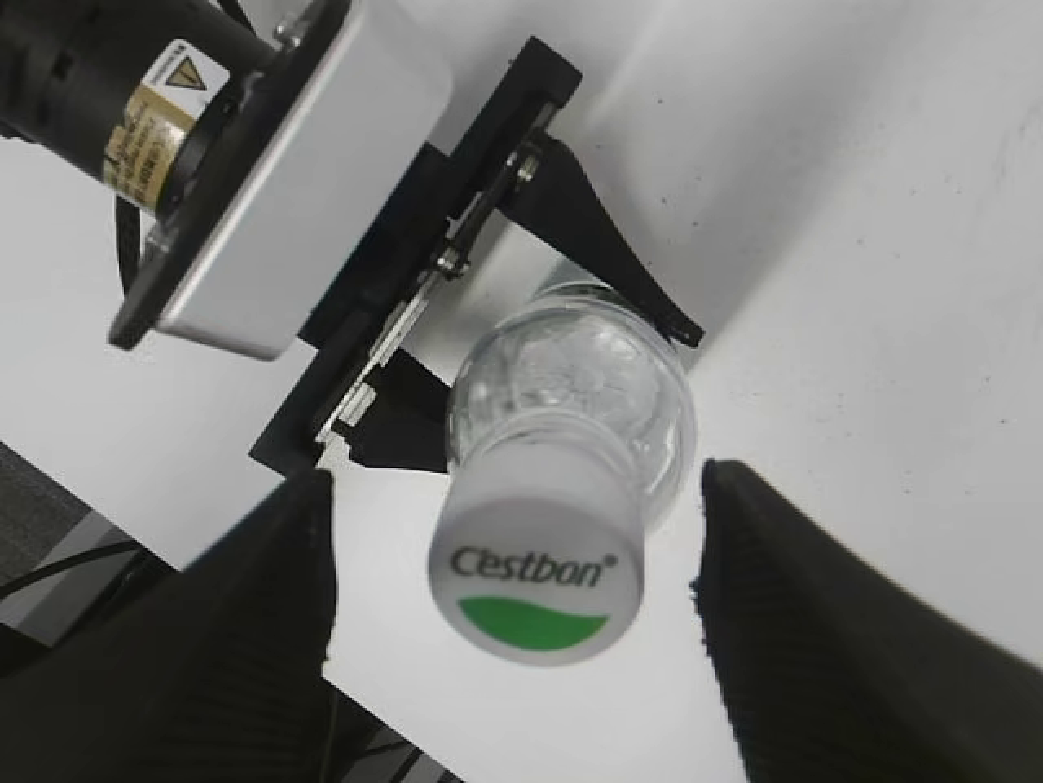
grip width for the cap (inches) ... 1.2
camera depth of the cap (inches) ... 4.4
